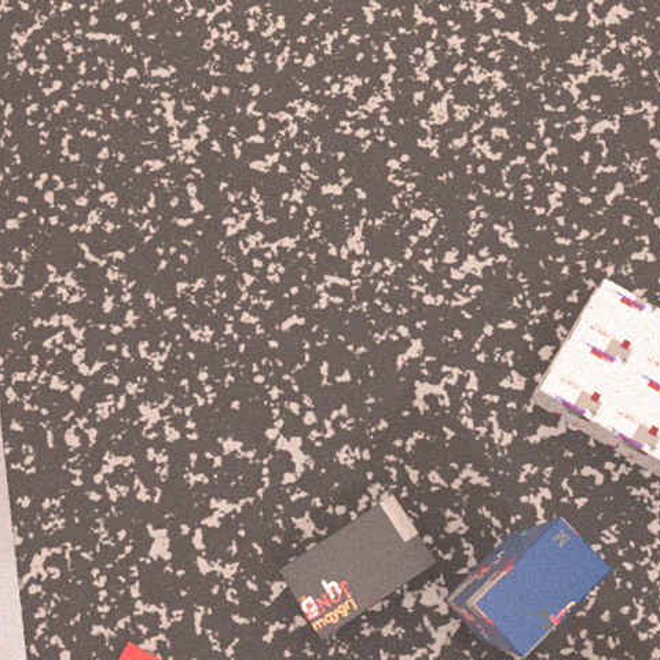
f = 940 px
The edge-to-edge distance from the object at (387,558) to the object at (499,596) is 1.0 inches.
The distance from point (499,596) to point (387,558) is 7.6 inches.
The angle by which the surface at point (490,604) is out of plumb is 90 degrees.
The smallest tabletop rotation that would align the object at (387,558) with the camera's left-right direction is 33 degrees.
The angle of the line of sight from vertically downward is 16 degrees.
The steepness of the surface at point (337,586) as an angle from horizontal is 0 degrees.
